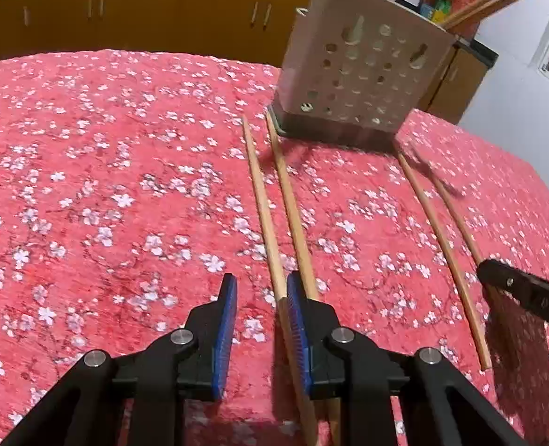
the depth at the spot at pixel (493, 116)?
140.8 cm, roughly.
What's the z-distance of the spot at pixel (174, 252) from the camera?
Depth: 14.8 cm.
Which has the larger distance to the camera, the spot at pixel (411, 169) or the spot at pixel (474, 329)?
The spot at pixel (411, 169), by depth.
